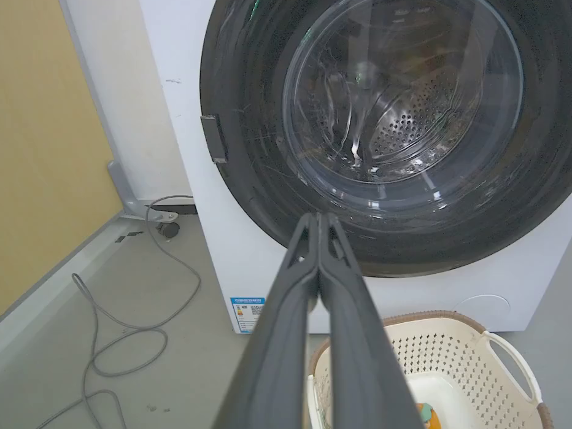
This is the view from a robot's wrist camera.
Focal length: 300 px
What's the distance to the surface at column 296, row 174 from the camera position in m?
0.449
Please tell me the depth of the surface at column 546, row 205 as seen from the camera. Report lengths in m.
0.353
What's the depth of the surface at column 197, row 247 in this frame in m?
1.019
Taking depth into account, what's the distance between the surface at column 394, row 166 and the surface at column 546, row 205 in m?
0.212
